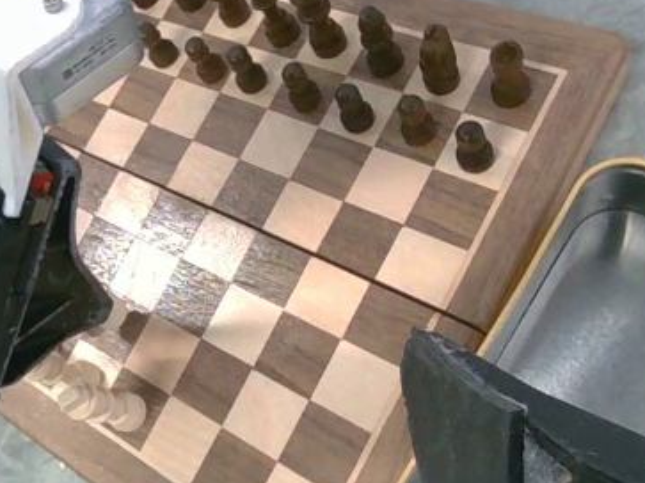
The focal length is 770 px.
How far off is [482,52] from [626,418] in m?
0.17

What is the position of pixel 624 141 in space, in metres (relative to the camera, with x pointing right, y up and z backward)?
(0.133, 0.045, -0.364)

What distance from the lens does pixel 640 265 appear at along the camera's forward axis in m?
0.34

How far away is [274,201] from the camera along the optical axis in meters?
0.37

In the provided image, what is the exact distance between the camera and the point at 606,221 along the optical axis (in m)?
0.34

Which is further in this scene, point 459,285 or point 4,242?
point 459,285

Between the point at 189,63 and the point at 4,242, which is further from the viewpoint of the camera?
the point at 189,63

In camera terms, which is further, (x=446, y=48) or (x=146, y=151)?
(x=146, y=151)

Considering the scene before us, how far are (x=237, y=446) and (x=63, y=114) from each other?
180 mm

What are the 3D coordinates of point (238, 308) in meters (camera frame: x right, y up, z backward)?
(-0.040, -0.031, -0.360)

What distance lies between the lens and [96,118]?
1.389 ft

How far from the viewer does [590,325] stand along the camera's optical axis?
336 millimetres

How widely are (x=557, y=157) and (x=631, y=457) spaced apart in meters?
0.27

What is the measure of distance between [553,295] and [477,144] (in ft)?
0.24

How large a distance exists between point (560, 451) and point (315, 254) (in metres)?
0.27

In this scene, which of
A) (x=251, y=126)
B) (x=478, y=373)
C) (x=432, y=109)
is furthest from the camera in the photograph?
(x=251, y=126)

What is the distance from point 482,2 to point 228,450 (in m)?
0.24

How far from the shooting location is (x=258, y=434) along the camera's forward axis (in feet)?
1.11

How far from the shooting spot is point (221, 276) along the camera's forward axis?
0.37 metres

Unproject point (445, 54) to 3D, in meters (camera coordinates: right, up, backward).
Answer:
(0.052, 0.082, -0.347)

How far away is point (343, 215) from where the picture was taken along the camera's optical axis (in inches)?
14.21

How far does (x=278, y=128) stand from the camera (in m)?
0.39

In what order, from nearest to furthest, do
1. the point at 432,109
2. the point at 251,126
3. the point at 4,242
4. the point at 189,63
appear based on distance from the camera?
the point at 4,242 < the point at 432,109 < the point at 251,126 < the point at 189,63
